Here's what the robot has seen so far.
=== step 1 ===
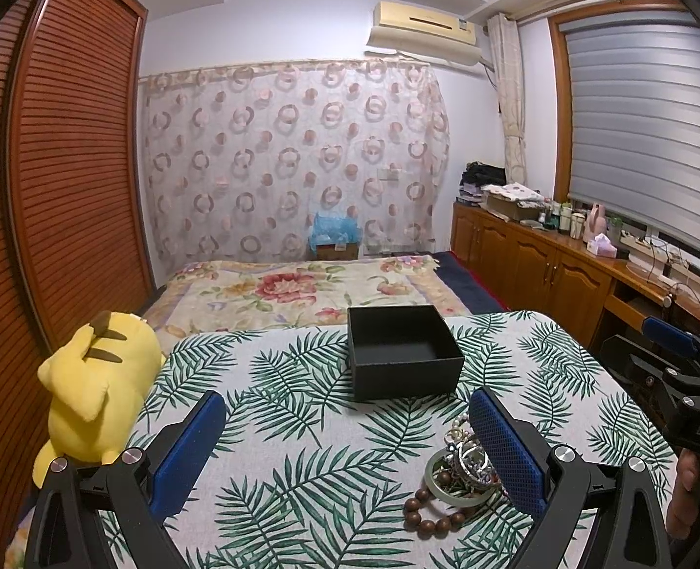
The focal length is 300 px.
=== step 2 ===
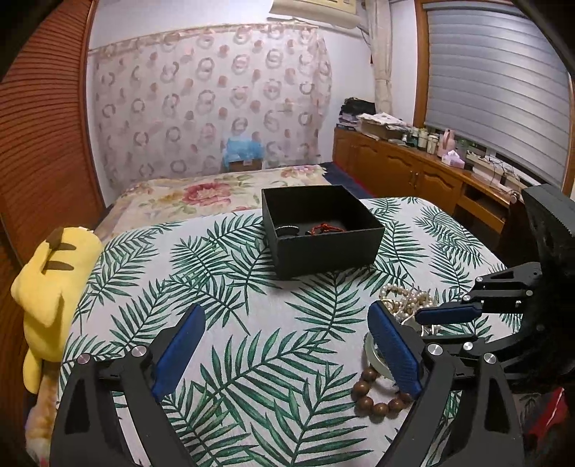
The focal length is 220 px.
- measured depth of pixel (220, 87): 154cm.
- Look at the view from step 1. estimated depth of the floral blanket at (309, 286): 130cm.
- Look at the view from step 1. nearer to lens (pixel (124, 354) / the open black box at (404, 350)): The open black box at (404, 350).
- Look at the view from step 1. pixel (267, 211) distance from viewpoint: 210cm.
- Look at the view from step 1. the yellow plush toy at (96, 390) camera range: 38cm.
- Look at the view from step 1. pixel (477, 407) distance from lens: 10cm.
